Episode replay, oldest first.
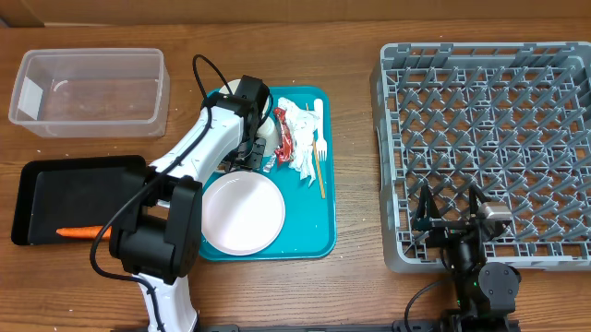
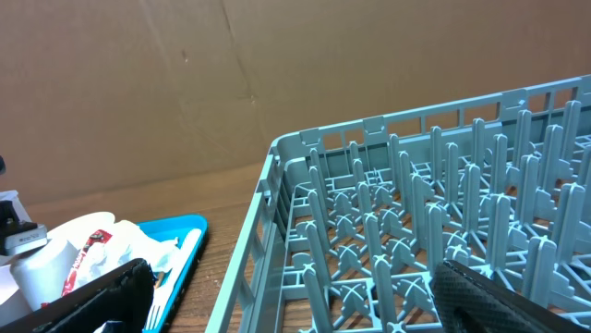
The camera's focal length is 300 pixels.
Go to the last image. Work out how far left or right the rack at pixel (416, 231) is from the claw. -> right 5.3 in
